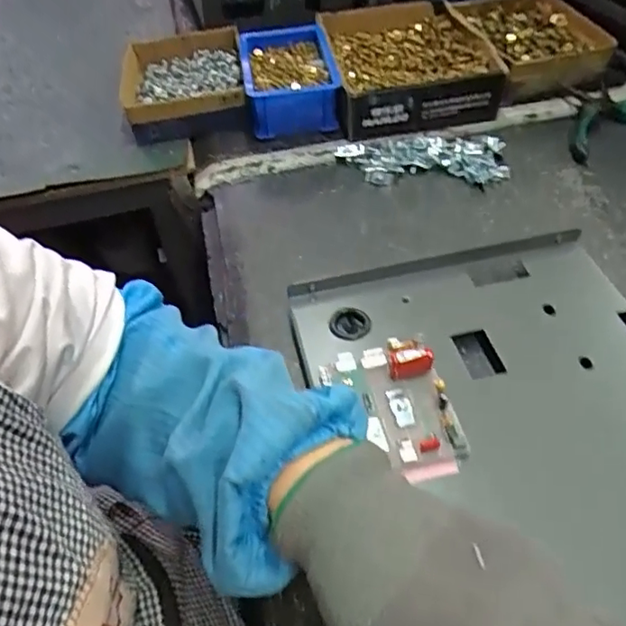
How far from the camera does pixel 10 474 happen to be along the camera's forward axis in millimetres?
222

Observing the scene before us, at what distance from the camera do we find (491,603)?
201mm

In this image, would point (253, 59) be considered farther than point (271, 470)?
Yes

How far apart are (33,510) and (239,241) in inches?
11.61

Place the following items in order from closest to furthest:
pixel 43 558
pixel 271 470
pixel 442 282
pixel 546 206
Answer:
1. pixel 43 558
2. pixel 271 470
3. pixel 442 282
4. pixel 546 206

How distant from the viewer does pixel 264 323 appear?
17.08 inches

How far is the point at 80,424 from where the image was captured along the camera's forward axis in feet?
1.003

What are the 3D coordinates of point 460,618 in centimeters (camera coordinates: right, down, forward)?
(5.0, 10.4, 19.8)

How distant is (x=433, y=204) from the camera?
50.5cm

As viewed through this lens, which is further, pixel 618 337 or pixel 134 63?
pixel 134 63

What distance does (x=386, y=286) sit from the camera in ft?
1.406

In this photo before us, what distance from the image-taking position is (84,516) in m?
0.244

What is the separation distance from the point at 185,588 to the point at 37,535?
19.7cm

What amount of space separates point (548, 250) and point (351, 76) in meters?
0.334

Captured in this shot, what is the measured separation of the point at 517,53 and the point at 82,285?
0.528 metres

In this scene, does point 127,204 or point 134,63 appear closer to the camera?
point 127,204

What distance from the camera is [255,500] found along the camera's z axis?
0.811 feet

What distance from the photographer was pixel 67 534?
229 millimetres

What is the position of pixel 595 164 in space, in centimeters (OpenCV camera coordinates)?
(26.0, -13.6, 53.3)

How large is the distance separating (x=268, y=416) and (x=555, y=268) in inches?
11.31

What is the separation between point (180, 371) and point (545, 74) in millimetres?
509

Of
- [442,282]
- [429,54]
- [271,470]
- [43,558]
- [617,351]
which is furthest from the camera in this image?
[429,54]

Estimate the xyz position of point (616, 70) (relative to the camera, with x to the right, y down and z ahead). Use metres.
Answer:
(0.348, -0.277, 0.664)
